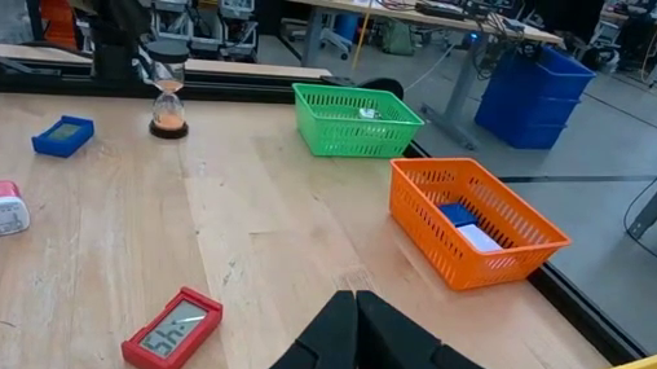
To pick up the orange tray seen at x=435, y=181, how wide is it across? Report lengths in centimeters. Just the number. 16.2
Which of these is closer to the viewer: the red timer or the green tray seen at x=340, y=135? red timer
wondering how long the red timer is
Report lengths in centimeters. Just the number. 6.2
